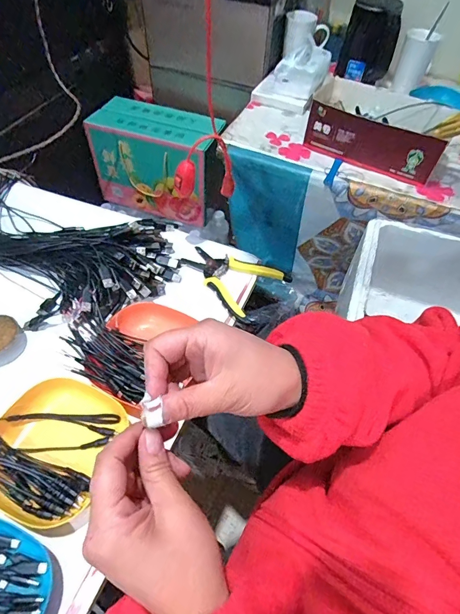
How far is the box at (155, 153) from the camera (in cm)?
102.9
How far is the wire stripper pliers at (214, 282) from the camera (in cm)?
57.3
